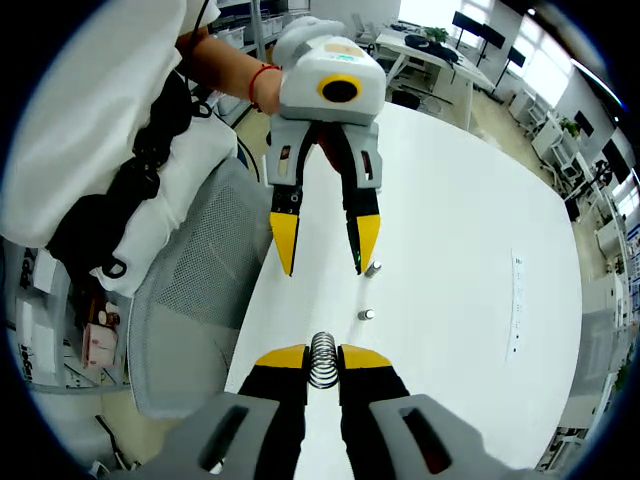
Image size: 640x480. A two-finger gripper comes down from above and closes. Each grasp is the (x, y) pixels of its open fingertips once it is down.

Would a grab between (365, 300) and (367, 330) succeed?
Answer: Yes

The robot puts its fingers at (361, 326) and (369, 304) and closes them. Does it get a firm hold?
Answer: Yes

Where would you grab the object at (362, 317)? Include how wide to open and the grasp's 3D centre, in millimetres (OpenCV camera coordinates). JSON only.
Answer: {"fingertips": [[364, 305], [365, 326]], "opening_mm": 36, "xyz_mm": [69, 114, 339]}

